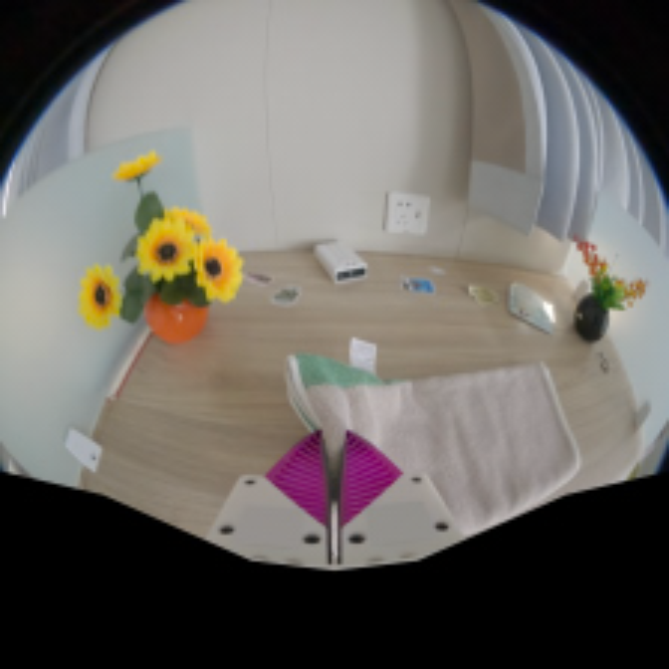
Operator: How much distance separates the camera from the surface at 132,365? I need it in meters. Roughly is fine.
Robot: 0.31 m.
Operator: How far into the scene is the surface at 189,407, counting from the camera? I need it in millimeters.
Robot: 263 mm.
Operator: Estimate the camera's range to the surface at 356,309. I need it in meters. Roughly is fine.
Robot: 0.39 m.
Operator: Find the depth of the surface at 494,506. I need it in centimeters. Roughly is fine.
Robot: 16 cm.
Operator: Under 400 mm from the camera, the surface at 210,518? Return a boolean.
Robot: True
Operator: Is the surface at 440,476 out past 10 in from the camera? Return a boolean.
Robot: False
